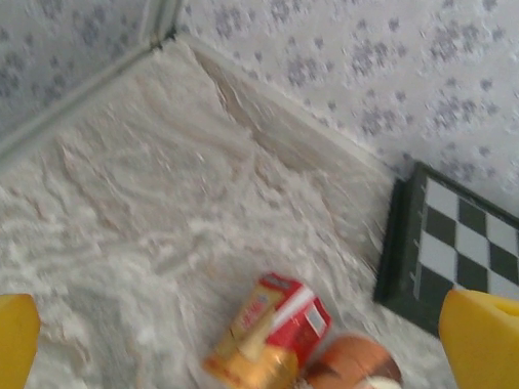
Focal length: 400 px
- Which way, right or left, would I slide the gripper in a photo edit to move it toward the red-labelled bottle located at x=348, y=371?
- right
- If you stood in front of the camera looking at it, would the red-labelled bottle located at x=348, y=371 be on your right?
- no
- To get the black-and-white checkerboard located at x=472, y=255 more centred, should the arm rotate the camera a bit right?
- yes
